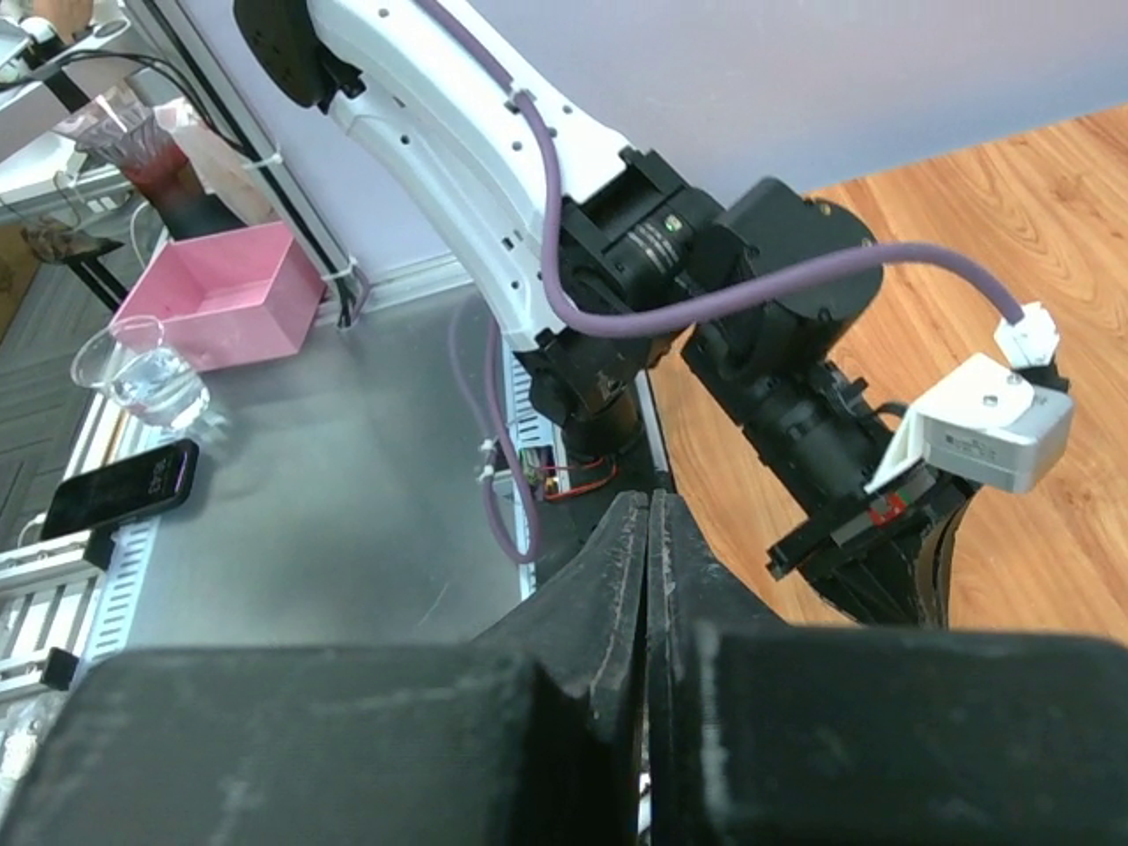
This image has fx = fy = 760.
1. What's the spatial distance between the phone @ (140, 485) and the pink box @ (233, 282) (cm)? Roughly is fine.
28
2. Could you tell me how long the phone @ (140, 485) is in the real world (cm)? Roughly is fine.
15
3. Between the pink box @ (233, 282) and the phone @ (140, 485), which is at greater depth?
pink box
